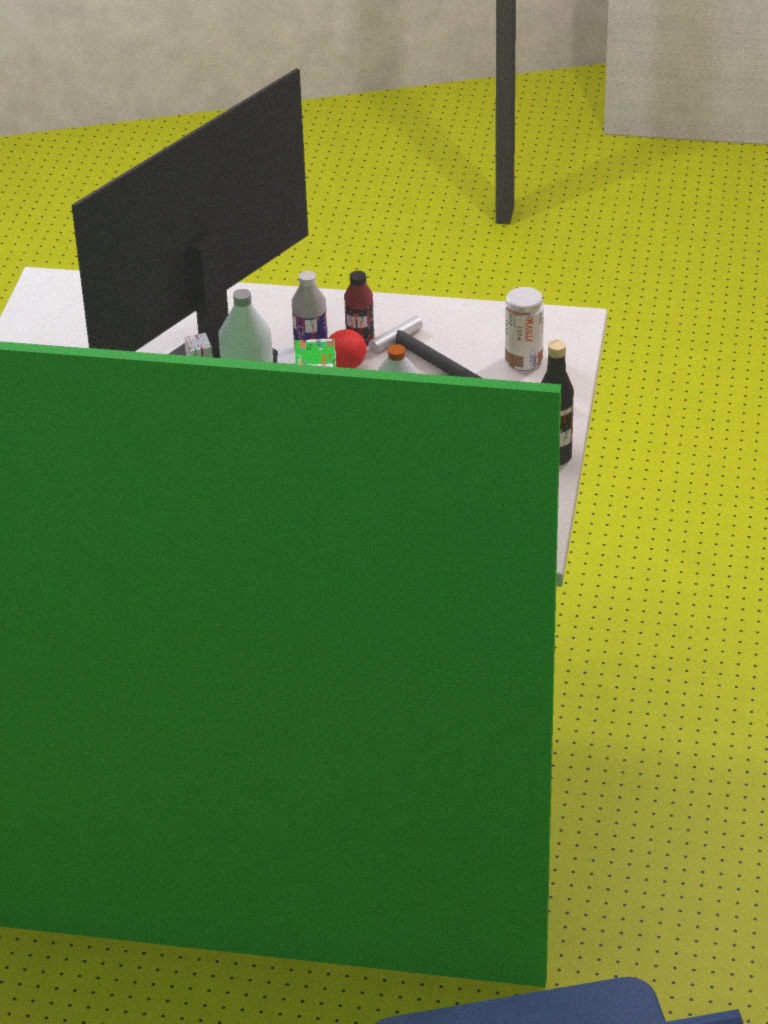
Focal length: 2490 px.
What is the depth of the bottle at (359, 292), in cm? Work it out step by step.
True span ≈ 11.5 cm
Opposite edges: (359, 270), (359, 332)
Span in the image = 332 - 270 = 62 px
Depth = focal length * true span / span in the image = 2490 * 11.5 / 62 = 461.9 cm
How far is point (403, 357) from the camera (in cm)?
426.3
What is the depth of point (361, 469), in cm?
366.0
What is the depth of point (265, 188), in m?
4.391
